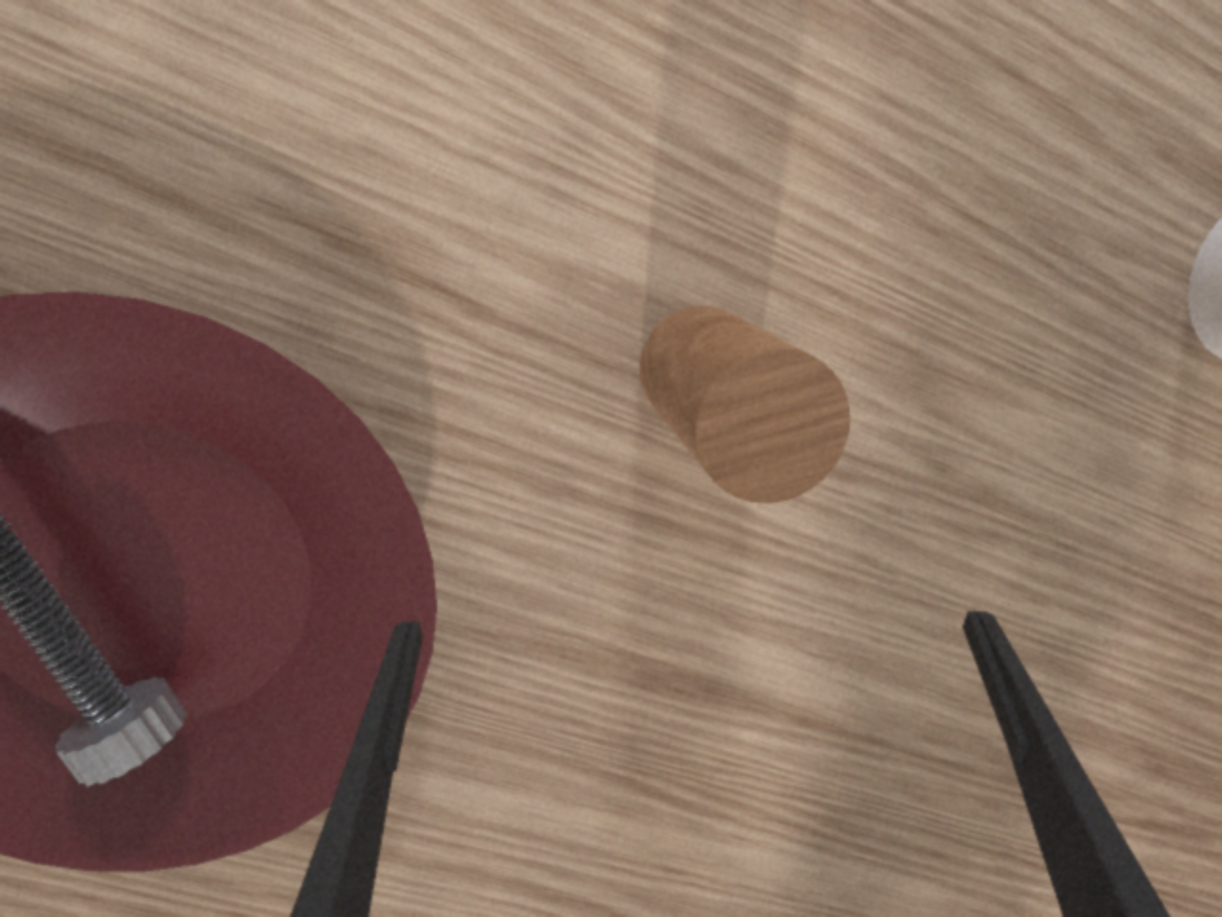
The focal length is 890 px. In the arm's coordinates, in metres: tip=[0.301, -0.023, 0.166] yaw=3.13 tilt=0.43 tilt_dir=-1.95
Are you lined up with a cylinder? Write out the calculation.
Cylinder: at (745, 404)
Spot straight below the gripper: (592, 427)
Offset right in the image ≈ 0.024 m
Offset up in the image ≈ 0.021 m
Image right, in the arm's axes = (cos(yaw), sin(yaw)) = (cos(3.13), sin(3.13)) = (-1.000, 0.012)
Image up, in the arm's axes = (-sin(yaw), cos(yaw)) = (-0.012, -1.000)
Move = offset right · image right + offset up · image up = 0.024 · (-1.000, 0.012) + 0.021 · (-0.012, -1.000) = (-0.024, -0.021) m
New position = tip + move = (0.301, -0.023) + (-0.024, -0.021) = (0.277, -0.044) m
Length of the move = √((-0.024)² + (-0.021)²) = 0.032 m
Lined up (within 0.02 m)? 0.032 ≥ 0.02, so no
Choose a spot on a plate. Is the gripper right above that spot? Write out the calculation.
Plate: at (193, 575)
Spot straight below the gripper: (592, 427)
Offset right in the image ≈ -0.111 m
Offset up in the image ≈ -0.033 m
Image right, in the arm's axes = (cos(yaw), sin(yaw)) = (cos(3.13), sin(3.13)) = (-1.000, 0.012)
Image up, in the arm's axes = (-sin(yaw), cos(yaw)) = (-0.012, -1.000)
Move = offset right · image right + offset up · image up = -0.111 · (-1.000, 0.012) + (-0.033) · (-0.012, -1.000) = (0.111, 0.032) m
New position = tip + move = (0.301, -0.023) + (0.111, 0.032) = (0.412, 0.009) m
Length of the move = √(0.111² + 0.032²) = 0.116 m
Lined up (within 0.02 m)? 0.116 ≥ 0.02, so no
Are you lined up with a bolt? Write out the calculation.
Bolt: at (107, 711)
Spot straight below the gripper: (592, 427)
Offset right in the image ≈ -0.130 m
Offset up in the image ≈ -0.060 m
Image right, in the arm's axes = (cos(yaw), sin(yaw)) = (cos(3.13), sin(3.13)) = (-1.000, 0.012)
Image up, in the arm's axes = (-sin(yaw), cos(yaw)) = (-0.012, -1.000)
Move = offset right · image right + offset up · image up = -0.130 · (-1.000, 0.012) + (-0.060) · (-0.012, -1.000) = (0.131, 0.058) m
New position = tip + move = (0.301, -0.023) + (0.131, 0.058) = (0.432, 0.035) m
Length of the move = √(0.131² + 0.058²) = 0.143 m
Lined up (within 0.02 m)? 0.143 ≥ 0.02, so no
